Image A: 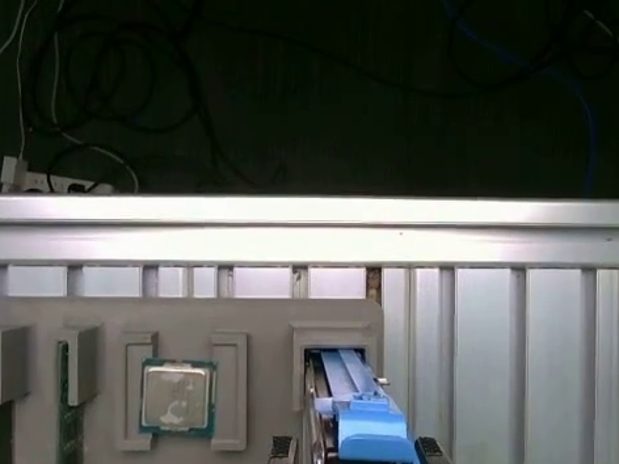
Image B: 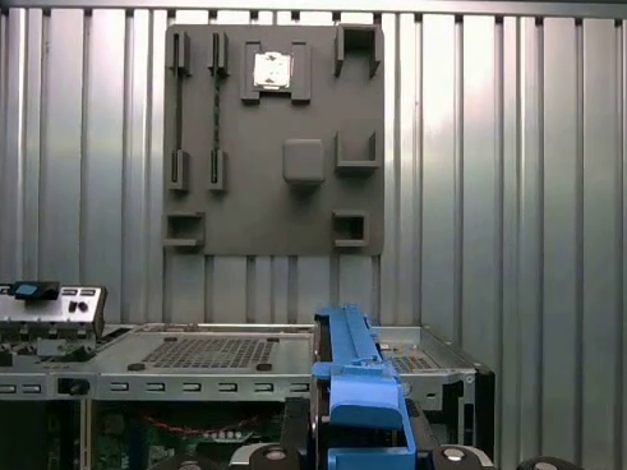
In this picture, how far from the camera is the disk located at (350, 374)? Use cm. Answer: about 14.4 cm
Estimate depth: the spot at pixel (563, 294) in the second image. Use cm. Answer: about 48.3 cm
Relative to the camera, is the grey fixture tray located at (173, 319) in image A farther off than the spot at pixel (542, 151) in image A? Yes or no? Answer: no
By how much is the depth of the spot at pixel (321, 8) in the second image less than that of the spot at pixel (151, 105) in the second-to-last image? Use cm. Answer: 64.9 cm
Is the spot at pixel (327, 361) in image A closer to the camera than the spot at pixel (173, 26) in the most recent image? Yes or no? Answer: yes
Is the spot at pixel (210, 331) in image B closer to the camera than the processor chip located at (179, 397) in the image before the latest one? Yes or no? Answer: no
